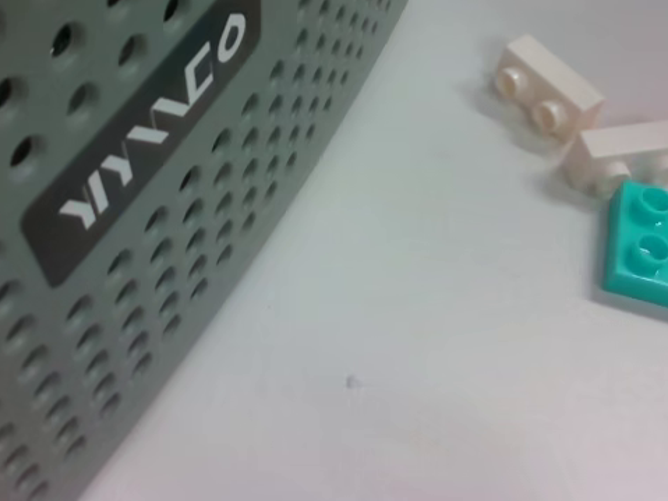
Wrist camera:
**Question:** What is the true length of the block seen at (562,103), not its size in pixels in mm?
**Answer:** 33

**Question:** What depth does the camera see the block seen at (562,103) at in mm?
**Answer:** 249

